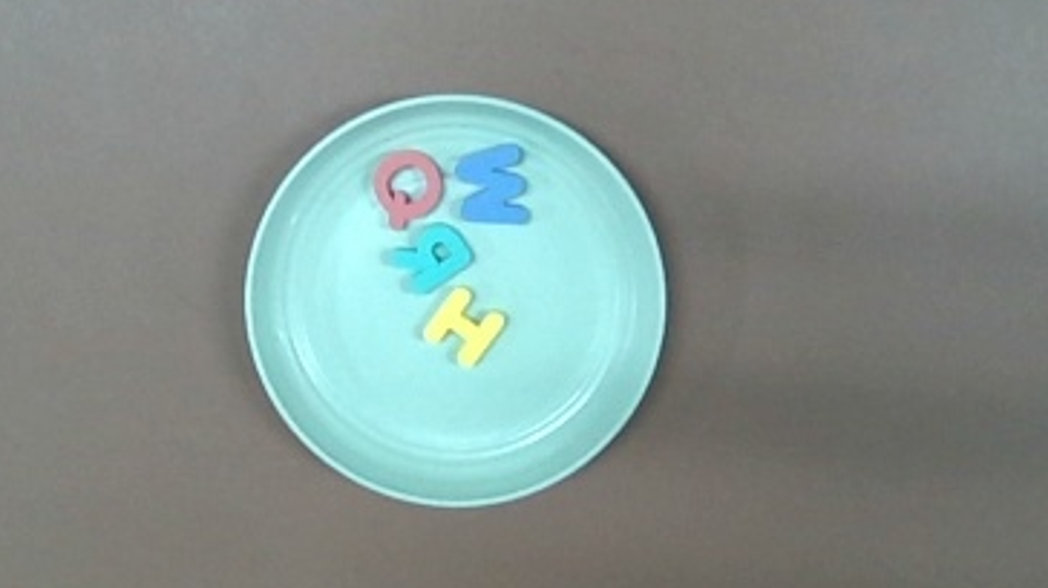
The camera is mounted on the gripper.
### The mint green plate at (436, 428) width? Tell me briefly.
200 millimeters, roughly.

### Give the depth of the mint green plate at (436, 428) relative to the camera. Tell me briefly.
Around 564 millimeters.

